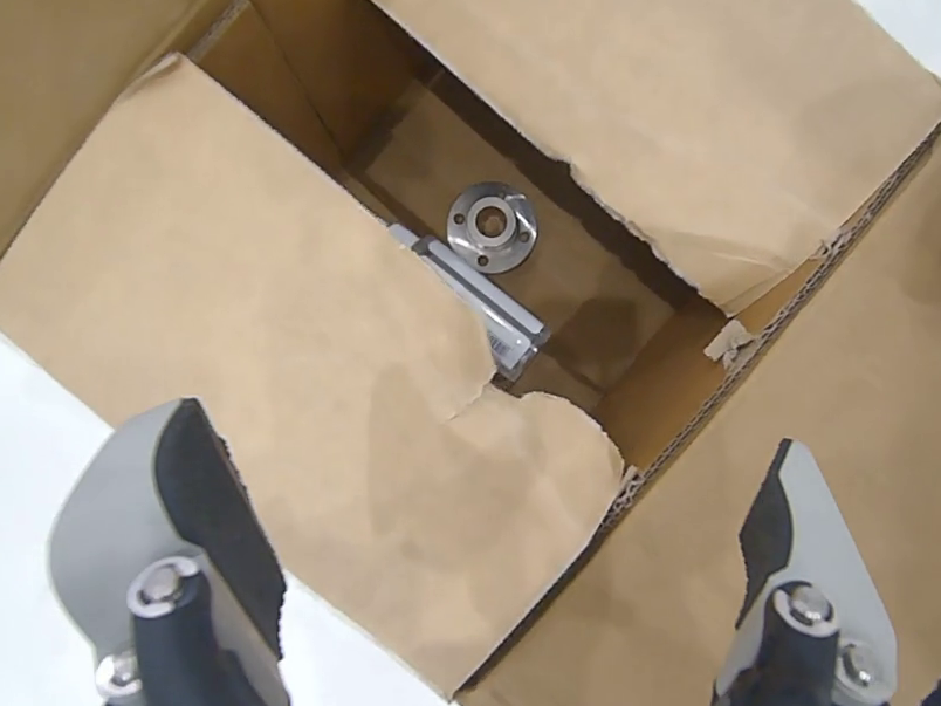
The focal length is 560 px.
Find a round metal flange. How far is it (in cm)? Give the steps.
Position in the image: (493, 225)
Edge pixels: (456, 199), (530, 254)
Apparent size = √((530 - 456)² + (254 - 199)²) = 92 px
Physical size ≈ 5.9 cm
Distance from the camera = focal length · physical size / apparent size = 560 · 5.9 / 92 = 35.9 cm
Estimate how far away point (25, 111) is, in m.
0.18
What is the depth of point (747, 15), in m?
0.21
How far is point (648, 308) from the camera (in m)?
0.36
